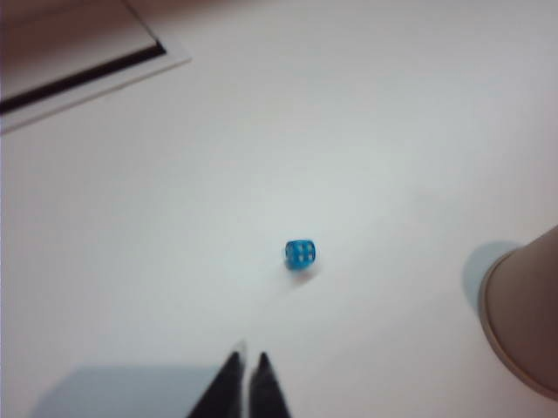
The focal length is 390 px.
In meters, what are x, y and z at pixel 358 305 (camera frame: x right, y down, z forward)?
(0.035, 0.046, 0.191)

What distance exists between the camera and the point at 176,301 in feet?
0.618

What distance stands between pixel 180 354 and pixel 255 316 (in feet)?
0.120

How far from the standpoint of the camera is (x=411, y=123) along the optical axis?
25.9 centimetres

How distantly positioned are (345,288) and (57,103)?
0.214 m

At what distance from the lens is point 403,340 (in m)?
0.182

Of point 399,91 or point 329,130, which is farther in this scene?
point 399,91

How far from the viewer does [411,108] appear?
26.6cm

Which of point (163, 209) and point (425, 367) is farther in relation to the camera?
point (163, 209)

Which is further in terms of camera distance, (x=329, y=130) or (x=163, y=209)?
(x=329, y=130)

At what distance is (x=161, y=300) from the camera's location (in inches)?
7.42

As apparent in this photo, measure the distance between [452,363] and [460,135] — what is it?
14.4 cm

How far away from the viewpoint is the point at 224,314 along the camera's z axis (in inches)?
7.31

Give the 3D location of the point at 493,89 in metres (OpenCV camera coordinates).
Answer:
(0.146, -0.085, 0.280)

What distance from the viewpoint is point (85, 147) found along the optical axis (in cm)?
23.7

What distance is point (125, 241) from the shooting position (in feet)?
0.670

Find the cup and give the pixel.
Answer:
[523, 314]

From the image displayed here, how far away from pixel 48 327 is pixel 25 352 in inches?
0.50
